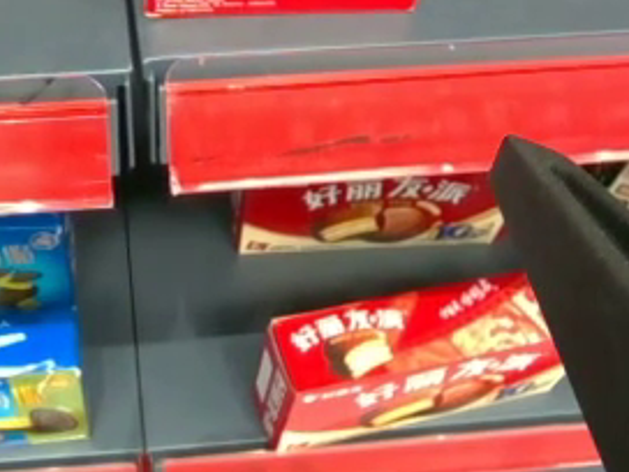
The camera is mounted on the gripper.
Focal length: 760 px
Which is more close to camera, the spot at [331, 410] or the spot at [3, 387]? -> spot at [3, 387]
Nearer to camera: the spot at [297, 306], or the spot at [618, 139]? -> spot at [618, 139]
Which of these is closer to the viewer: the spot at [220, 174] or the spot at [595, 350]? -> spot at [595, 350]
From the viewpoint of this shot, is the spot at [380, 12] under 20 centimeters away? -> No.
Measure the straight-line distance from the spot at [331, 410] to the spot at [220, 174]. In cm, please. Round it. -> 32
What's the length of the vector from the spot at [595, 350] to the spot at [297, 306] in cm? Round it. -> 55
